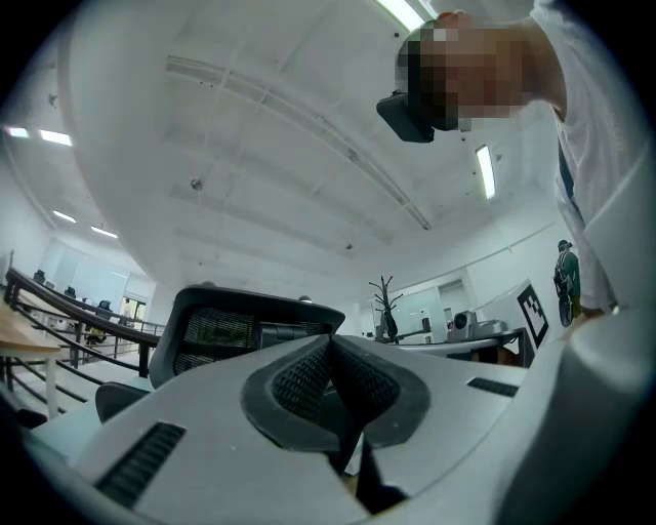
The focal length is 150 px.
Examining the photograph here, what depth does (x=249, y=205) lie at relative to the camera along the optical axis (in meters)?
3.577

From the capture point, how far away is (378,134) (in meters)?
2.310

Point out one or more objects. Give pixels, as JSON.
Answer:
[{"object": "coat stand", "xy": [385, 303]}]

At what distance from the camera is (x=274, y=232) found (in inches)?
175.38

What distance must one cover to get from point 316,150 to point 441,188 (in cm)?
323.4

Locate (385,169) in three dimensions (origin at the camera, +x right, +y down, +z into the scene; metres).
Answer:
(1.234, -1.967, 2.957)

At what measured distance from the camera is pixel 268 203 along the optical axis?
143.65 inches

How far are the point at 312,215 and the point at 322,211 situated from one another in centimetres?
31.8

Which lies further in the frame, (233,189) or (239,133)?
(233,189)

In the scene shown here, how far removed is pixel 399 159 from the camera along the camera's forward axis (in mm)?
2735

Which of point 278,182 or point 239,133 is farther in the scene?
point 278,182

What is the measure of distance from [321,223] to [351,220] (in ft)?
2.920

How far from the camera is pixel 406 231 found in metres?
5.093

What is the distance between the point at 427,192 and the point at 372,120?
7.758ft

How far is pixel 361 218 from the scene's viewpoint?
4.539 meters

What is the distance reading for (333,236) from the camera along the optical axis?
16.650 feet

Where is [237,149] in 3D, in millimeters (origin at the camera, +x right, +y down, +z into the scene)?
(-1784, -2182, 2383)

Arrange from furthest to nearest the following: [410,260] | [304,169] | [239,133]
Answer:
1. [410,260]
2. [304,169]
3. [239,133]
